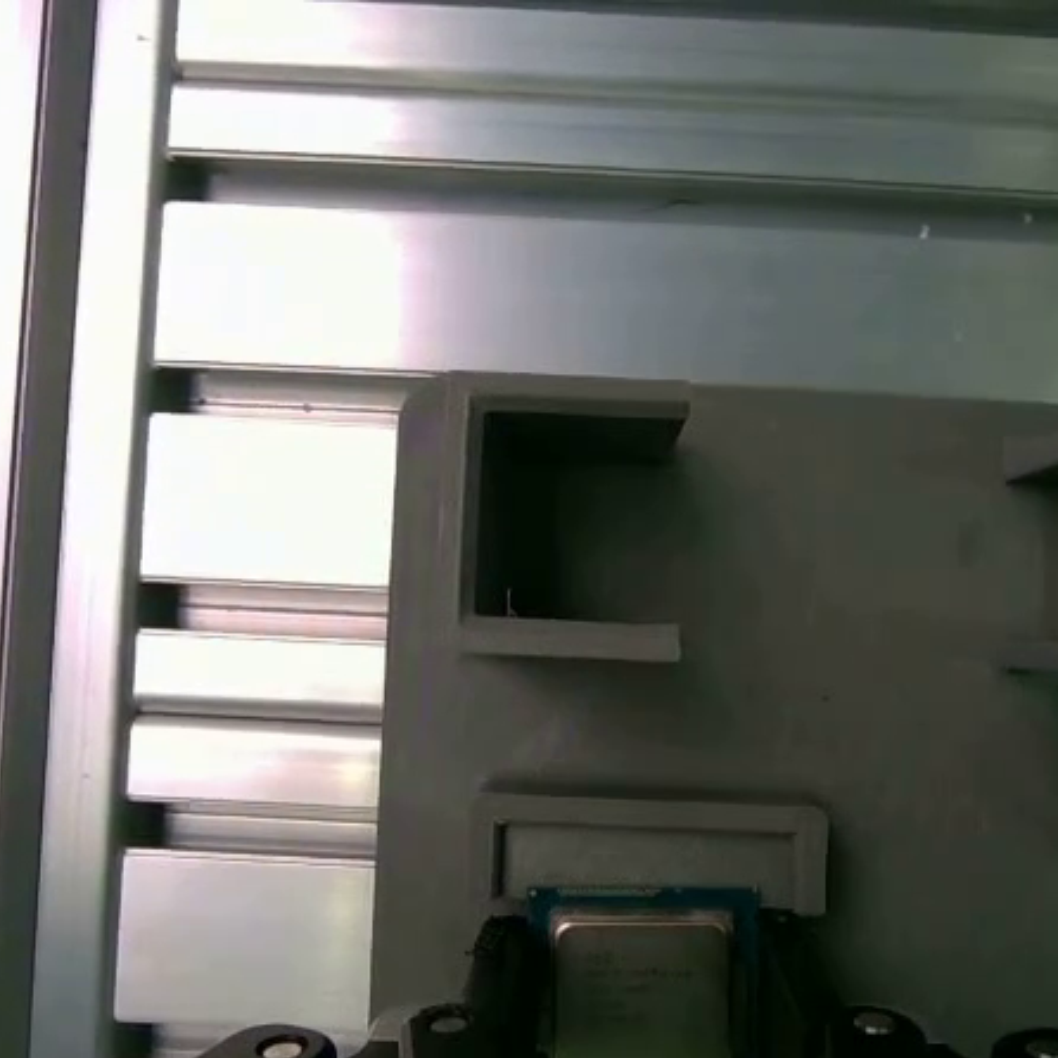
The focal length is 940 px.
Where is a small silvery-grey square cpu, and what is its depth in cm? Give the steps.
Pixel: (644, 978)
Edge pixels: (556, 1010), (729, 1010)
Apparent size = 729 - 556 = 173 px
Actual size ~ 2.6 cm
Depth = focal length * actual size / apparent size = 940 * 2.6 / 173 = 14.1 cm
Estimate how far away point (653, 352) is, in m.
0.17
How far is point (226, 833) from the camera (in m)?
0.17
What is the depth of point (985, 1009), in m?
0.16
